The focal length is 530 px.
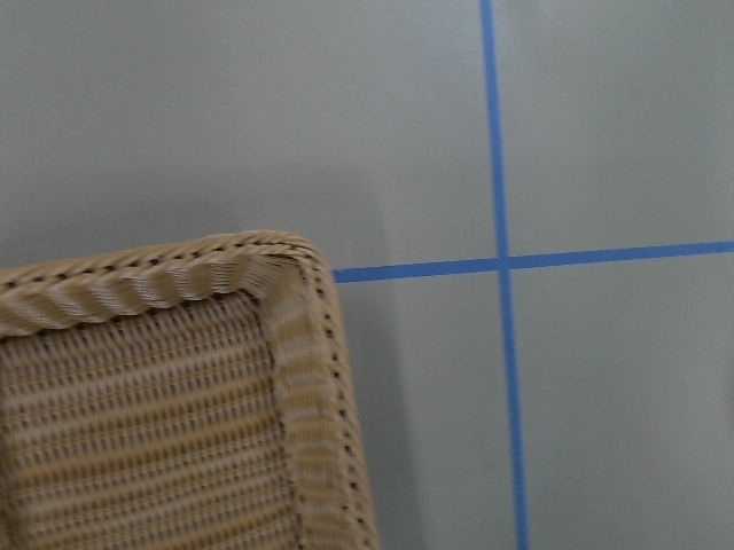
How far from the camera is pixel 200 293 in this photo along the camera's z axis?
337mm

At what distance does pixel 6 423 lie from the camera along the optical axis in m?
0.313

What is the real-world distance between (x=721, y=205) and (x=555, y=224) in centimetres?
17.6

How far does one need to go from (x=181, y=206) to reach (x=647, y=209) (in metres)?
0.381

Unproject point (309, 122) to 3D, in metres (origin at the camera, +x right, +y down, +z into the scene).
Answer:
(-0.042, -0.112, 0.383)

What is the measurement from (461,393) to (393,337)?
0.070 metres

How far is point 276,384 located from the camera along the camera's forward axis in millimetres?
355

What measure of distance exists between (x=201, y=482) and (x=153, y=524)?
36 millimetres

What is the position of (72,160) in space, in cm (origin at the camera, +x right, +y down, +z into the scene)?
(-18.8, -7.5, 34.1)

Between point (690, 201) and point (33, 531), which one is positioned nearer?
point (33, 531)

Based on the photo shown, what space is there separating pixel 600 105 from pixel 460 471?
0.322 metres

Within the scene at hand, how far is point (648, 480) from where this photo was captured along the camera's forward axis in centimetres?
45.2

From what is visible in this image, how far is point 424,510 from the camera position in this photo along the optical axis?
1.301ft

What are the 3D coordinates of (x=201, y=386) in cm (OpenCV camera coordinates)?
(-10.6, 7.0, 34.1)

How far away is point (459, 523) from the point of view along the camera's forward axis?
404mm

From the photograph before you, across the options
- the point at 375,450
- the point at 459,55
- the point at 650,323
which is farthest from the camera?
the point at 650,323

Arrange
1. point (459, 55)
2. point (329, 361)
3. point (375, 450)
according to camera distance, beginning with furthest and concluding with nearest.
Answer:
point (459, 55), point (375, 450), point (329, 361)

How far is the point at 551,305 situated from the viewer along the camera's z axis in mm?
432

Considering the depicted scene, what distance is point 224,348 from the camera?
0.346m

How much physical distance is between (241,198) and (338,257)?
0.079 meters

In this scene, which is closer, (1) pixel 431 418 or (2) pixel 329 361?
(2) pixel 329 361

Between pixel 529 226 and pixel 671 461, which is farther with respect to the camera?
pixel 671 461

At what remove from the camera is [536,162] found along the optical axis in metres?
0.431
